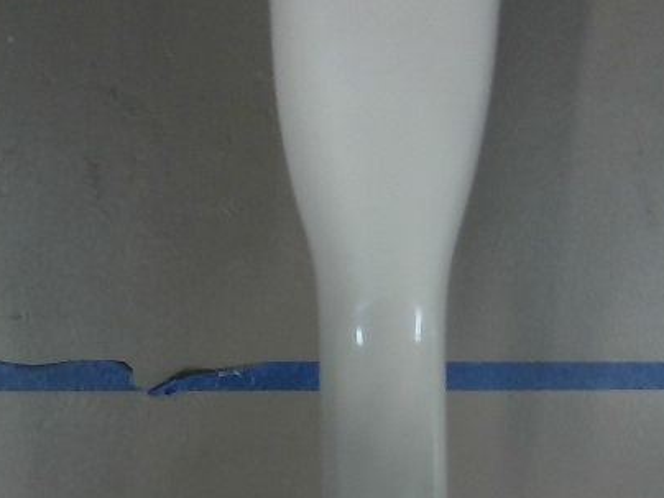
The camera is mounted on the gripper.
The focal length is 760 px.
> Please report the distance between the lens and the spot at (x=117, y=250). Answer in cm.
Depth: 21.6 centimeters.
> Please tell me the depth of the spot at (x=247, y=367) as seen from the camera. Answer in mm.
About 231 millimeters from the camera.
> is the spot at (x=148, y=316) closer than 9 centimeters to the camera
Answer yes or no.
No.
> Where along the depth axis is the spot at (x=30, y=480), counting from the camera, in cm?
About 23.2 centimeters.
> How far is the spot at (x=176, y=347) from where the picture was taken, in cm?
22.6 centimeters from the camera.
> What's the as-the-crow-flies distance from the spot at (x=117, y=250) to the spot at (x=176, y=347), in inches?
roughly 1.3 inches
